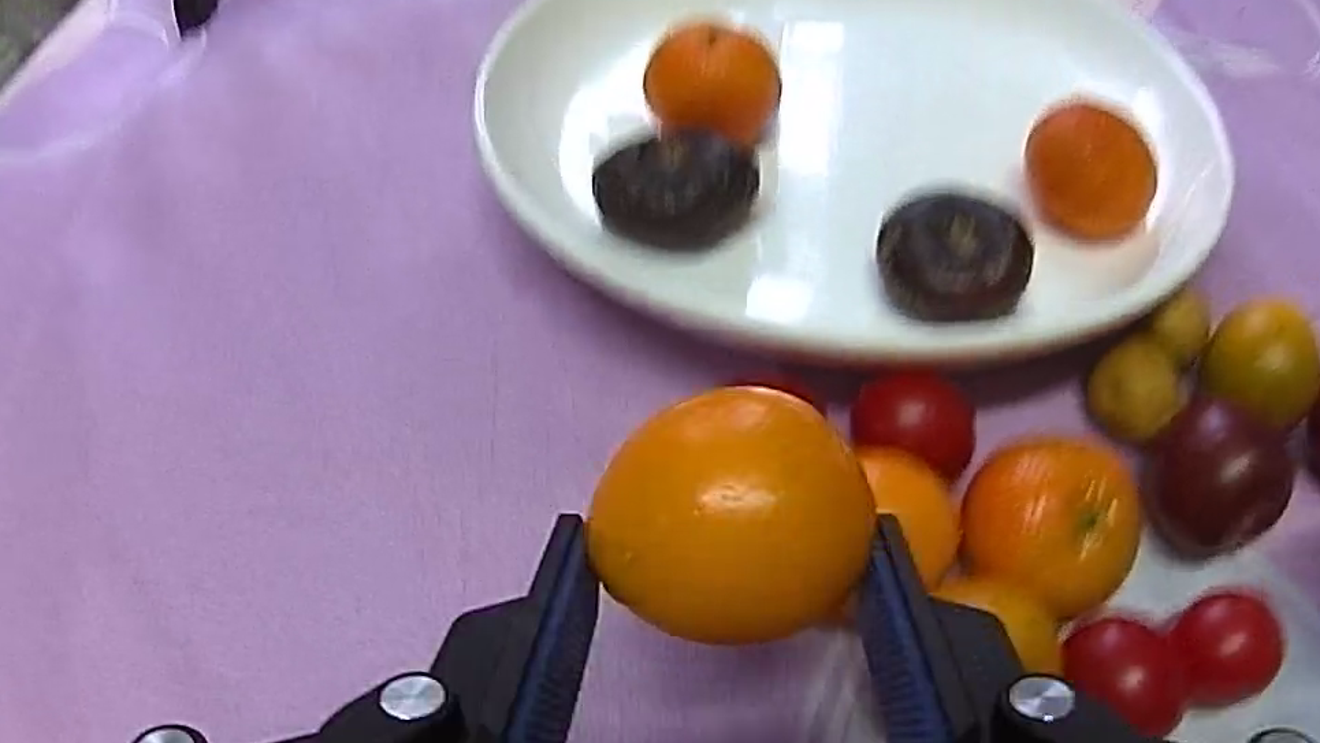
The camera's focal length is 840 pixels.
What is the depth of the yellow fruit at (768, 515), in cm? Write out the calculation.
Actual span: about 3.7 cm
Edges: (590, 515), (874, 515)
Span in the image = 874 - 590 = 284 px
Depth = focal length * actual span / span in the image = 840 * 3.7 / 284 = 10.9 cm
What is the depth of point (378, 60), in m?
0.323
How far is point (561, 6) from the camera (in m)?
0.301
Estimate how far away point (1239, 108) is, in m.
0.308
